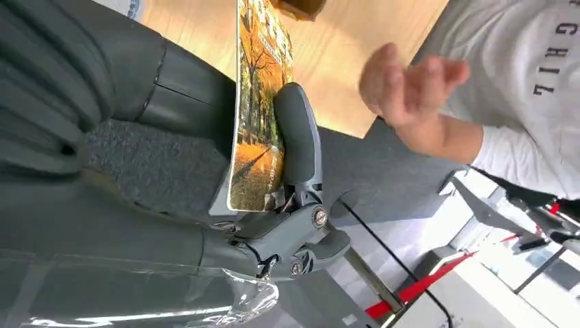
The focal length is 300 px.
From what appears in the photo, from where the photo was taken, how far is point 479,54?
26.54 inches

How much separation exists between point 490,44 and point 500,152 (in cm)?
24.6

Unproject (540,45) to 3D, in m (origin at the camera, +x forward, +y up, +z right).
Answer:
(0.583, 0.241, 0.498)

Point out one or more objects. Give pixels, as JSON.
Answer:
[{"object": "card", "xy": [256, 110]}]

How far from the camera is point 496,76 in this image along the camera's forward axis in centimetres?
64.6

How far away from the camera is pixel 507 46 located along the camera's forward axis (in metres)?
0.625

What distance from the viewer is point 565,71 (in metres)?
0.553

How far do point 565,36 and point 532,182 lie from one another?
0.288 meters

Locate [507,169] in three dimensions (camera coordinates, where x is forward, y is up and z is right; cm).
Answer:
(62.8, -0.8, 46.4)

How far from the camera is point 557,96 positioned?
0.565m

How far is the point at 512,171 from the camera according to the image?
2.050 ft

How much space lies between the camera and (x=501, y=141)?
617 mm

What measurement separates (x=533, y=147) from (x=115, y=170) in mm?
1287

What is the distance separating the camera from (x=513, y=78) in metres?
0.614

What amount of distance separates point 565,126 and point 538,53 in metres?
0.154
